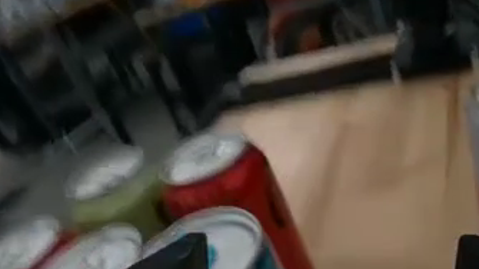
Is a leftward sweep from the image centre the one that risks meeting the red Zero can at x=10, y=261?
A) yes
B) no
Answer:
A
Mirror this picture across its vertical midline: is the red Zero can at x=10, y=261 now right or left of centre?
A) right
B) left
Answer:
A
